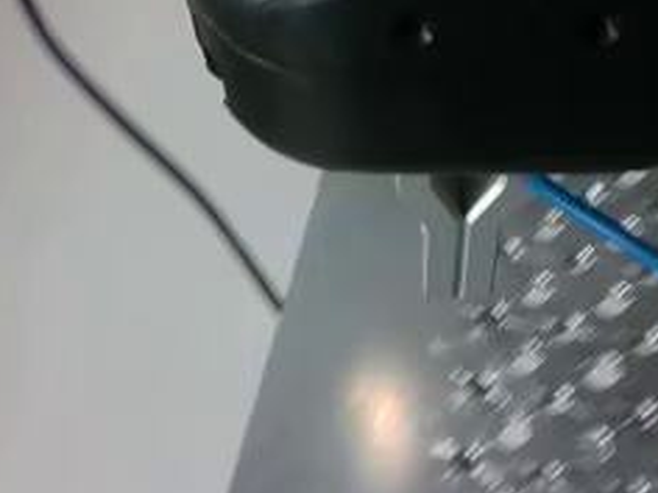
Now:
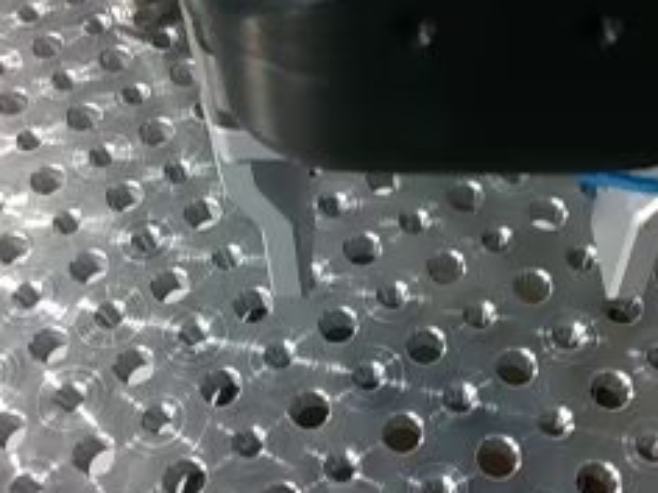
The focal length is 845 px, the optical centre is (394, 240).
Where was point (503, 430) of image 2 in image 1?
out of view
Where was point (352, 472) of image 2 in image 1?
out of view
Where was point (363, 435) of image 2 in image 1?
out of view
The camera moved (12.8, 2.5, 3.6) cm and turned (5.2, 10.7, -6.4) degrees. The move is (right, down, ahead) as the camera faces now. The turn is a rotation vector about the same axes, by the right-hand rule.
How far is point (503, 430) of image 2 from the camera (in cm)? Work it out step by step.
Match in image 1: out of view, so can't triangulate
Estimated depth ≈ 17.6 cm
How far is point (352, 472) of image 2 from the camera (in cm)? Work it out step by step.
Match in image 1: out of view, so can't triangulate
Estimated depth ≈ 17.5 cm
